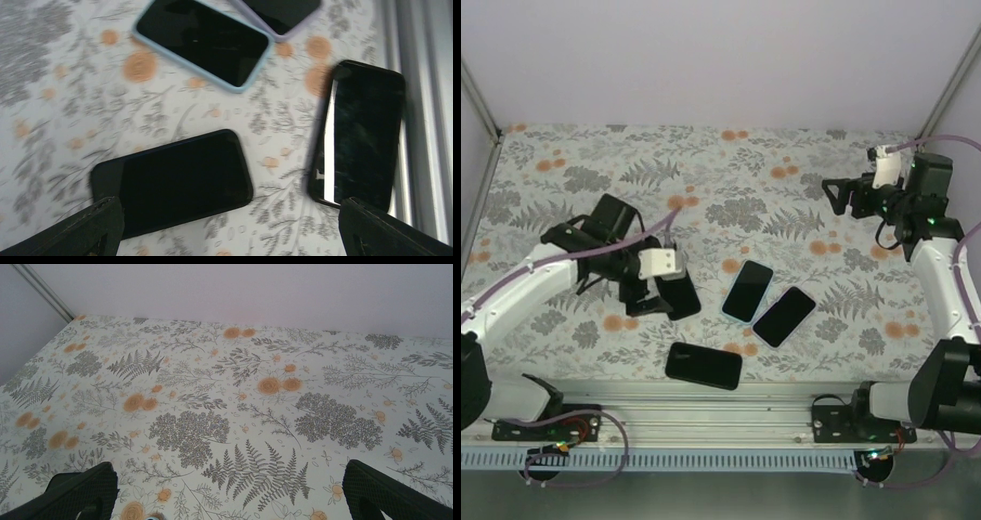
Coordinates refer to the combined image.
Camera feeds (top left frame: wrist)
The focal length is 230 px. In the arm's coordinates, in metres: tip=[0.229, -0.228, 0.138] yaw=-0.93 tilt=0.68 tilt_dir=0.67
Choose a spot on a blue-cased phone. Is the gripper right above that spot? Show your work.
Blue-cased phone: pixel (202, 39)
Where the gripper would land: (236, 196)
Error right in the picture ≈ -0.034 m
Error up in the picture ≈ 0.167 m
Picture right, in the arm's axes = (cos(yaw), sin(yaw)) = (cos(-0.93), sin(-0.93)) = (0.598, -0.802)
Picture up, in the arm's axes = (-sin(yaw), cos(yaw)) = (0.802, 0.598)
Move = error right · picture right + error up · picture up = -0.034 · (0.598, -0.802) + 0.167 · (0.802, 0.598) = (0.114, 0.127) m
Target = tip + move = (0.229, -0.228) + (0.114, 0.127) = (0.343, -0.101) m
Distance to move = √(0.114² + 0.127²) = 0.171 m
Lined up (within 0.02 m)? 0.171 ≥ 0.02, so no
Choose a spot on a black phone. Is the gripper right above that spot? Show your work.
Black phone: pixel (176, 181)
Where the gripper would land: (236, 196)
Error right in the picture ≈ -0.057 m
Error up in the picture ≈ 0.014 m
Picture right, in the arm's axes = (cos(yaw), sin(yaw)) = (cos(-0.93), sin(-0.93)) = (0.598, -0.802)
Picture up, in the arm's axes = (-sin(yaw), cos(yaw)) = (0.802, 0.598)
Move = error right · picture right + error up · picture up = -0.057 · (0.598, -0.802) + 0.014 · (0.802, 0.598) = (-0.023, 0.054) m
Target = tip + move = (0.229, -0.228) + (-0.023, 0.054) = (0.206, -0.174) m
Distance to move = √((-0.023)² + 0.054²) = 0.059 m
Lined up (within 0.02 m)? 0.059 ≥ 0.02, so no
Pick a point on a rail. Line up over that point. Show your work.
Rail: pixel (422, 106)
Where the gripper would land: (236, 196)
Error right in the picture ≈ 0.195 m
Error up in the picture ≈ 0.086 m
Picture right, in the arm's axes = (cos(yaw), sin(yaw)) = (cos(-0.93), sin(-0.93)) = (0.598, -0.802)
Picture up, in the arm's axes = (-sin(yaw), cos(yaw)) = (0.802, 0.598)
Move = error right · picture right + error up · picture up = 0.195 · (0.598, -0.802) + 0.086 · (0.802, 0.598) = (0.186, -0.105) m
Target = tip + move = (0.229, -0.228) + (0.186, -0.105) = (0.415, -0.333) m
Distance to move = √(0.186² + (-0.105)²) = 0.214 m
Lined up before moving (within 0.02 m)? 0.214 ≥ 0.02, so no
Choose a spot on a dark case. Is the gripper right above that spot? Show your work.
Dark case: pixel (104, 178)
Where the gripper would land: (236, 196)
Error right in the picture ≈ -0.127 m
Error up in the picture ≈ 0.017 m
Picture right, in the arm's axes = (cos(yaw), sin(yaw)) = (cos(-0.93), sin(-0.93)) = (0.598, -0.802)
Picture up, in the arm's axes = (-sin(yaw), cos(yaw)) = (0.802, 0.598)
Move = error right · picture right + error up · picture up = -0.127 · (0.598, -0.802) + 0.017 · (0.802, 0.598) = (-0.062, 0.112) m
Target = tip + move = (0.229, -0.228) + (-0.062, 0.112) = (0.167, -0.116) m
Distance to move = √((-0.062)² + 0.112²) = 0.128 m
Lined up (within 0.02 m)? 0.128 ≥ 0.02, so no
